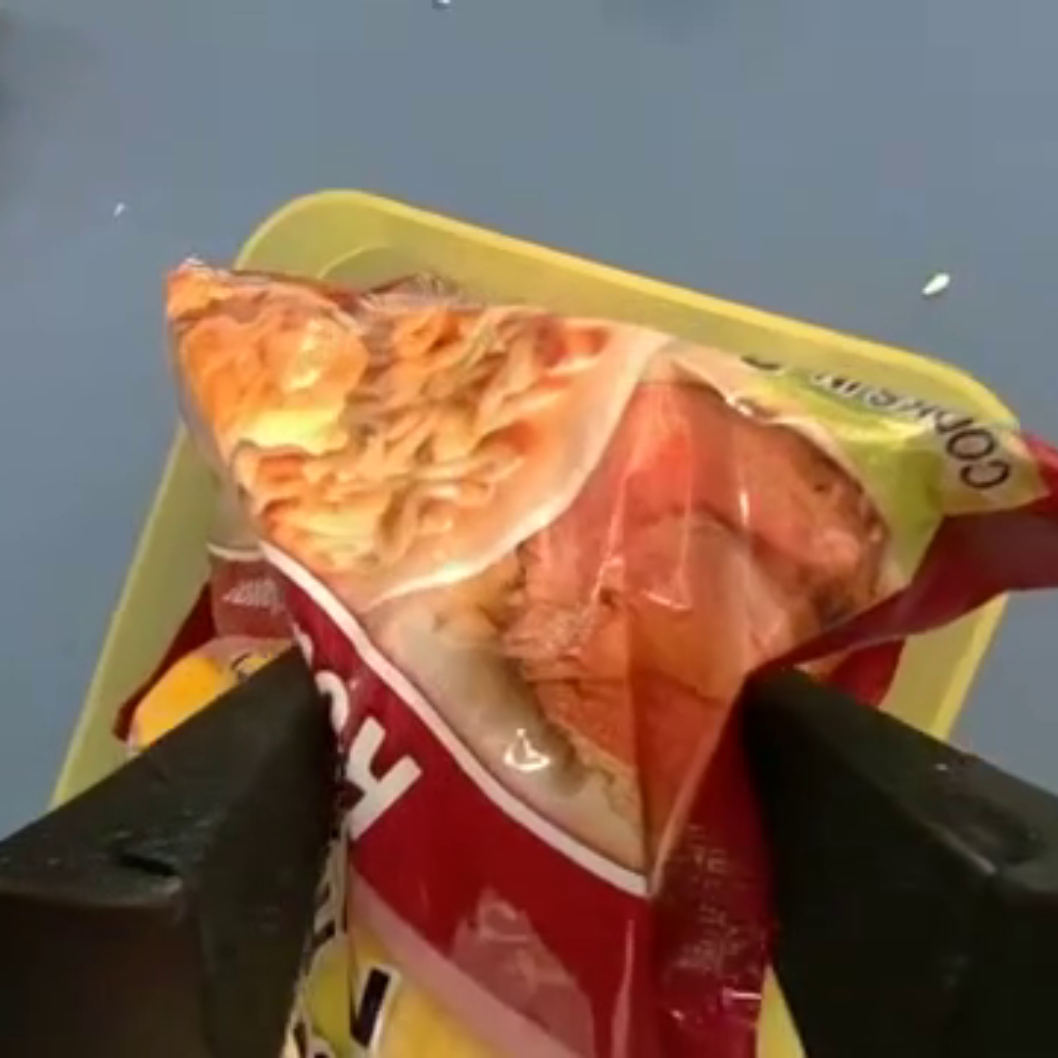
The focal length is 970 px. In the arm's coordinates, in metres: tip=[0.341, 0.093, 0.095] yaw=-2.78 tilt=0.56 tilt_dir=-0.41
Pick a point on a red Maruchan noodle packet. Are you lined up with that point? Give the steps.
Red Maruchan noodle packet: at (542, 589)
Going straight down, the gripper lands at: (544, 689)
Offset right in the picture ≈ 0.008 m
Offset up in the picture ≈ 0.013 m
Picture right, in the arm's axes = (cos(yaw), sin(yaw)) = (cos(-2.78), sin(-2.78)) = (-0.935, -0.354)
Picture up, in the arm's axes = (-sin(yaw), cos(yaw)) = (0.354, -0.935)
Move = offset right × picture right + offset up × picture up = 0.008 × (-0.935, -0.354) + 0.013 × (0.354, -0.935) = (-0.003, -0.015) m
Goal = tip + move = (0.341, 0.093) + (-0.003, -0.015) = (0.338, 0.078) m
Length of the move = √((-0.003)² + (-0.015)²) = 0.015 m
Lined up (within 0.02 m)? 0.015 < 0.02, so yes
